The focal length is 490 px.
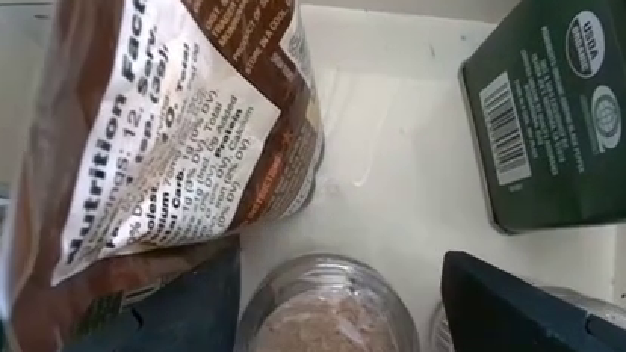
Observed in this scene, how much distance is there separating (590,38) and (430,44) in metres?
0.074

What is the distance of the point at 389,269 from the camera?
0.512 feet

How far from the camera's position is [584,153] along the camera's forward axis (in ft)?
0.347

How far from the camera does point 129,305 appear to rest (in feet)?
0.263

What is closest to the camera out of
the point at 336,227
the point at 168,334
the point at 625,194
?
the point at 168,334

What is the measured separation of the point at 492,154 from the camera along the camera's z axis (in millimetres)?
150

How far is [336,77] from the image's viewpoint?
0.166m

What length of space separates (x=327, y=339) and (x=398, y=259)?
0.220 feet

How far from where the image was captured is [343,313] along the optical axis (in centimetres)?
9.5

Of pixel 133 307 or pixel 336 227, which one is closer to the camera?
pixel 133 307

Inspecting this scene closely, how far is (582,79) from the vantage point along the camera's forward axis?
4.01 inches

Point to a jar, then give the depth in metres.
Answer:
(327, 348), 0.094 metres

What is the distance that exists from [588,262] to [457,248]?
1.65 inches

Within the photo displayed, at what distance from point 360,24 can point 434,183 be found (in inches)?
2.35

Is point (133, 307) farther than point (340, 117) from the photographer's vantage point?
No

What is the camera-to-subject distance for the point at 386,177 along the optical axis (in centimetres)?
16.1

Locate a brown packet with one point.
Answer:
(168, 106)

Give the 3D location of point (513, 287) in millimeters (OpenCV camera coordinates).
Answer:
(34, 19, 85)

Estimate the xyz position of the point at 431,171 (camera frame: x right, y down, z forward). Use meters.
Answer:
(0.038, -0.001, 0.161)
